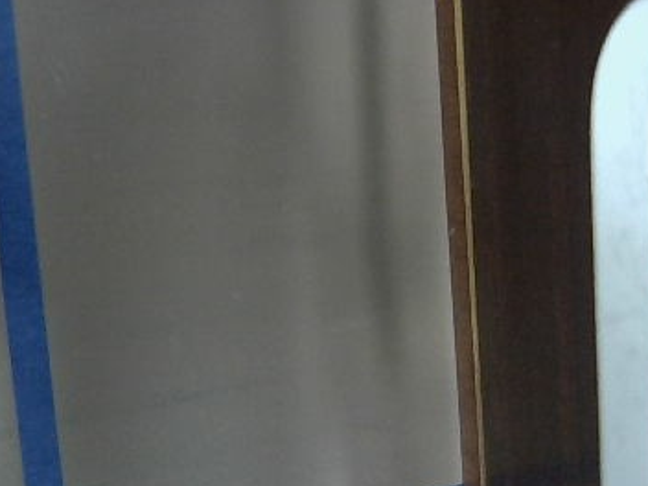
### How far off is the handle bar at (647, 308) from whoever took this picture?
Options: 4.8 inches | 9.4 inches
4.8 inches

### Which is closer to the camera if you compare pixel (606, 155) and pixel (172, 181)?
Options: pixel (172, 181) | pixel (606, 155)
pixel (606, 155)

### Pixel (536, 416) is how far from the camera?
Options: 5.2 inches | 9.6 inches
9.6 inches

### So how far away from us is pixel (116, 267) in this picture?
Options: 9.3 inches | 18.0 inches | 4.8 inches | 34.9 inches
9.3 inches

### Tell me how far it is between pixel (172, 181) and the handle bar at (647, 308).
Options: 2.8 inches | 1.3 inches | 12.6 inches | 5.9 inches
5.9 inches

### Find the depth of pixel (208, 485).
Options: 10.0 inches | 16.6 inches
10.0 inches

### Could you estimate how far pixel (380, 334) is from the camera?
Options: 10.6 inches | 5.0 inches
10.6 inches

